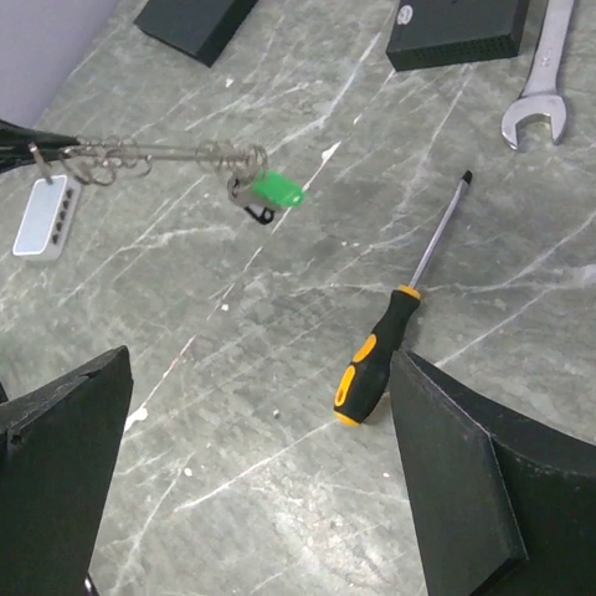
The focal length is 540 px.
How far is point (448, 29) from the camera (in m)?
0.418
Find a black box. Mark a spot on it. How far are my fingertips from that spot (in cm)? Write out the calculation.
Where the fingertips would meet: at (260, 363), depth: about 14.9 cm
Black box: at (448, 31), depth: about 41.7 cm
Ahead = object depth - fingertip depth = 41.7 - 14.9 = 26.8 cm
Right of the fingertips: about 13.6 cm
Down from the fingertips: about -22.4 cm
Total distance = sqrt(ahead^2 + right^2 + down^2) = sqrt(26.8^2 + 13.6^2 + (-22.4)^2) = 37.5 cm
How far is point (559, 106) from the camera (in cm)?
36.8
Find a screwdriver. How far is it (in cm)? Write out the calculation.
Position in the image: (365, 379)
Opposite edges: (344, 421), (469, 172)
Size in pixels = sqrt((469 - 344)^2 + (421 - 172)^2) = 279 px
Real size: about 20.1 cm
Distance from the camera = focal length * real size / size in pixels = 540 * 20.1 / 279 = 38.9 cm
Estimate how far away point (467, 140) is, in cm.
40.7
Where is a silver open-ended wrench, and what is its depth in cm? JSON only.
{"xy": [540, 102], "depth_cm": 37.6}
